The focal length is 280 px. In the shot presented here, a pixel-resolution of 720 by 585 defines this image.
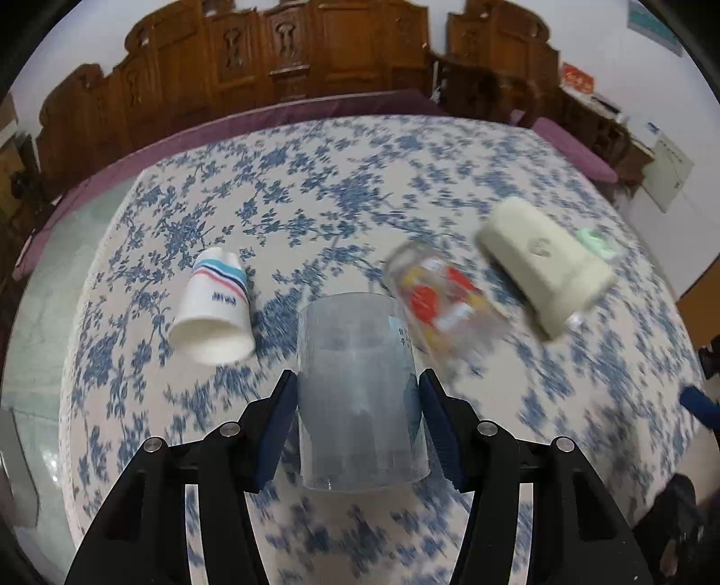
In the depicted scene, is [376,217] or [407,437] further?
[376,217]

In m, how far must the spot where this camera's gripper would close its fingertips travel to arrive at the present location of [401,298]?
0.10

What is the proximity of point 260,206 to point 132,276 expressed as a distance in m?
0.20

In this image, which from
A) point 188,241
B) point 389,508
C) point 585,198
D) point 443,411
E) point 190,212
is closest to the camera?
point 443,411

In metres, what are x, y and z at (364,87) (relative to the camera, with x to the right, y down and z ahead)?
(0.022, -0.900, 0.884)

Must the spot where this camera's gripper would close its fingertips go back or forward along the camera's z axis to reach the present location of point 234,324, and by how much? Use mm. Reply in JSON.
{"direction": "forward", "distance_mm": 53}

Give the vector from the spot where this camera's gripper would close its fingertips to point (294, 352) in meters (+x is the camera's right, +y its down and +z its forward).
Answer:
(-0.054, 0.004, 0.094)

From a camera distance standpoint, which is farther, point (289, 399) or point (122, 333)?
point (122, 333)

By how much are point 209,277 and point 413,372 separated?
0.17 m

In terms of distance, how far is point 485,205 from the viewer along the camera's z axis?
0.33 meters

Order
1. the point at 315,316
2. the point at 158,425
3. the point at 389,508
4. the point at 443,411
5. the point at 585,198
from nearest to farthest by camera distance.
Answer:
the point at 443,411 < the point at 315,316 < the point at 389,508 < the point at 158,425 < the point at 585,198

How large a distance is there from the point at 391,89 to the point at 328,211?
3.292 ft

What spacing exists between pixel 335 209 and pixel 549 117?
1551mm

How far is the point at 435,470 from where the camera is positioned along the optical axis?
6.83 inches

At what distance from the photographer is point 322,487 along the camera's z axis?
8.6cm

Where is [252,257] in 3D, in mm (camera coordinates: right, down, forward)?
(-115, -52, 279)

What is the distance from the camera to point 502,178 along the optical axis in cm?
37.6

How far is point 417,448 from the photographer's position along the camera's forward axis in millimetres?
96

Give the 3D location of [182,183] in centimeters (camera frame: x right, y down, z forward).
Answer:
(-30.5, -21.1, 37.1)

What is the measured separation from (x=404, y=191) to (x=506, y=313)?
0.669 ft

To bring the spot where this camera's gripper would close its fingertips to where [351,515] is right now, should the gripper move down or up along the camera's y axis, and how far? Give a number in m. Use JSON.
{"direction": "down", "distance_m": 0.116}

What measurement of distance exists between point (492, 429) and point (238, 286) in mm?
205

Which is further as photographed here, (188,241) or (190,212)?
(190,212)

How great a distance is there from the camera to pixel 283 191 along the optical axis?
339 mm

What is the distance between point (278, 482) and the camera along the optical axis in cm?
16.9

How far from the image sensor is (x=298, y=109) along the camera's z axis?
0.80 m

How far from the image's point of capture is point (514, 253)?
0.740ft
